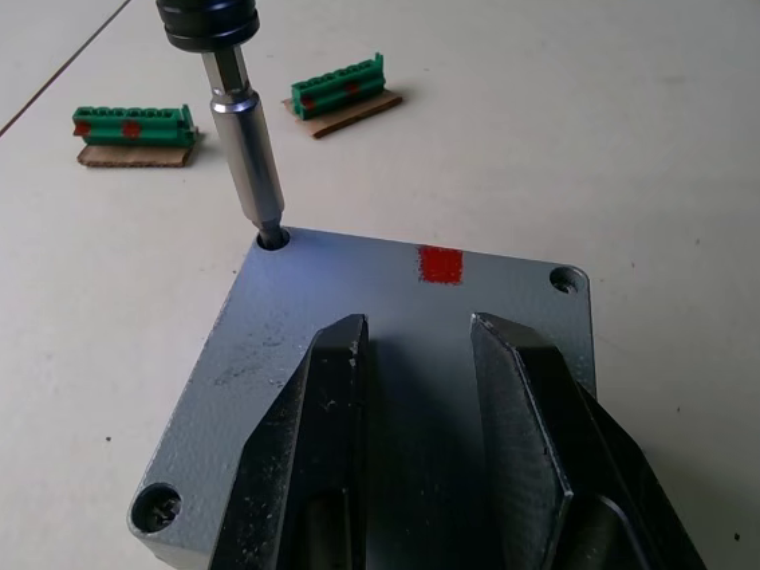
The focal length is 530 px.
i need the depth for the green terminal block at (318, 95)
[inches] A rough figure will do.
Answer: Estimated at 9 inches.
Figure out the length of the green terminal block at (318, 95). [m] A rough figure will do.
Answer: It comes to about 0.05 meters.
